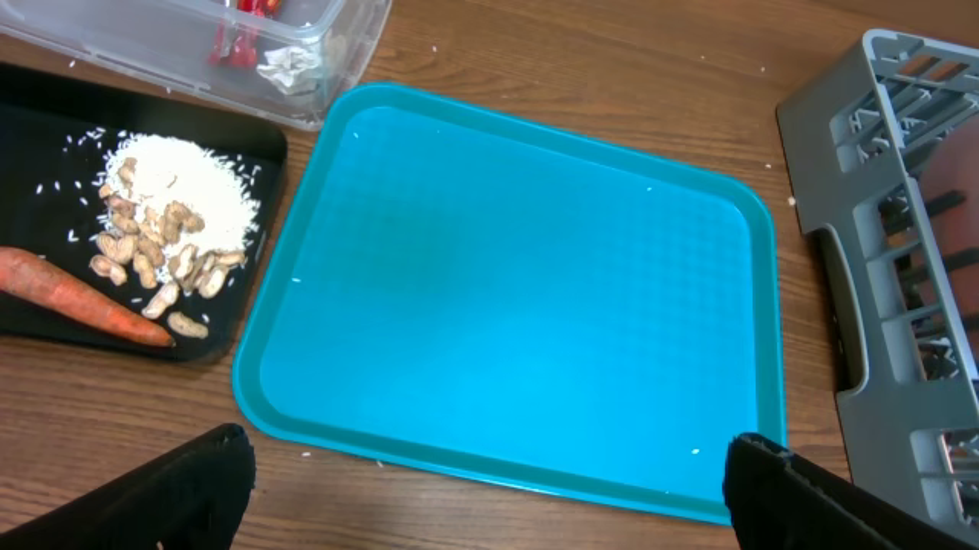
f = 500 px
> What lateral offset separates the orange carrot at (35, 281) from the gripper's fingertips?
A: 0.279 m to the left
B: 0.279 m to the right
A
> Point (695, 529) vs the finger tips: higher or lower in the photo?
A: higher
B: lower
B
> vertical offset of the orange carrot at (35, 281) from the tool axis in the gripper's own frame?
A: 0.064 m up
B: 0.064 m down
B
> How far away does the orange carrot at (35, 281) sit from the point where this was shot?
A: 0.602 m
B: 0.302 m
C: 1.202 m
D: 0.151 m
B
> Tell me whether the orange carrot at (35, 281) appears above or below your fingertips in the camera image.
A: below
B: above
B
